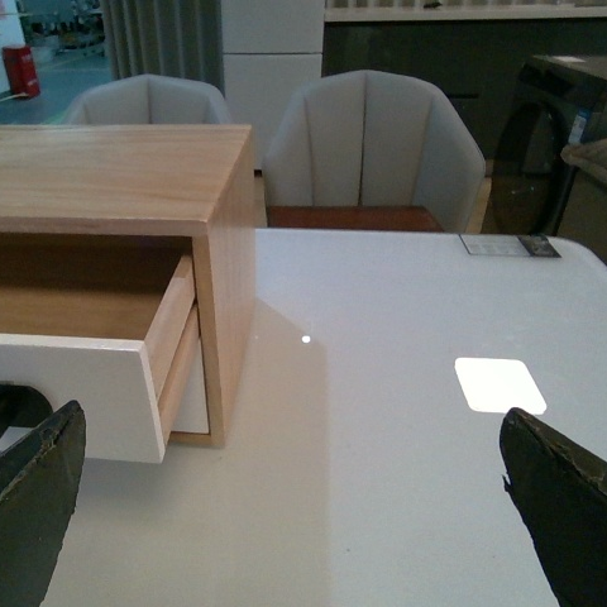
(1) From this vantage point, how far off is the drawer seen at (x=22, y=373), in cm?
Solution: Roughly 25.0 cm.
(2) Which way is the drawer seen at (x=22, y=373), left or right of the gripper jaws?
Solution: Left.
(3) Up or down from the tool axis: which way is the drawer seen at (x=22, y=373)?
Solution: Down.
